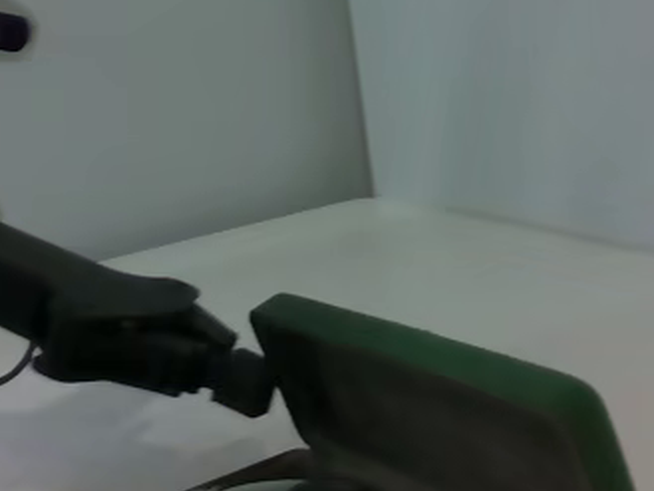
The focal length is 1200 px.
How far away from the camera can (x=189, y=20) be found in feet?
3.088

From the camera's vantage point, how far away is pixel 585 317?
665 mm

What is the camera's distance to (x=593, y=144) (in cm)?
76.9

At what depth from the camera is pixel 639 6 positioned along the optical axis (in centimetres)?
70.2

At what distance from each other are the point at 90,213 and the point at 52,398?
29.8 cm

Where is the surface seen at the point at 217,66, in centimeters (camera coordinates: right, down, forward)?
(-8.9, -14.5, 96.5)

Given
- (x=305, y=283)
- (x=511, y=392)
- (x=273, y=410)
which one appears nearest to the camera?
(x=511, y=392)

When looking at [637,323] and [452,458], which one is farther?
[637,323]

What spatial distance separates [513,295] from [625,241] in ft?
0.325

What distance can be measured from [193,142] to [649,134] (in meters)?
0.386

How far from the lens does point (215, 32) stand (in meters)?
0.957

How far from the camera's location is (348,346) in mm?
430

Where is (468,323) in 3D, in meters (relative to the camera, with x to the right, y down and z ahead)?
(0.078, 0.043, 0.681)

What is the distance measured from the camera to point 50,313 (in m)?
0.447

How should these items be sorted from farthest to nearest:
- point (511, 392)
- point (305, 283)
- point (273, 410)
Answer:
point (305, 283), point (273, 410), point (511, 392)

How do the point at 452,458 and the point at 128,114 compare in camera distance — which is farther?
the point at 128,114

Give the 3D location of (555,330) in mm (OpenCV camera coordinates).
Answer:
(120, 45, 650)

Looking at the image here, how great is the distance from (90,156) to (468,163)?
289 millimetres

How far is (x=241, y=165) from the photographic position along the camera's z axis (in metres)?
0.998

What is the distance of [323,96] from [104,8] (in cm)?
21.6

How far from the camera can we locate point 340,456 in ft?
1.541

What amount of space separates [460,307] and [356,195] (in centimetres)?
37.0
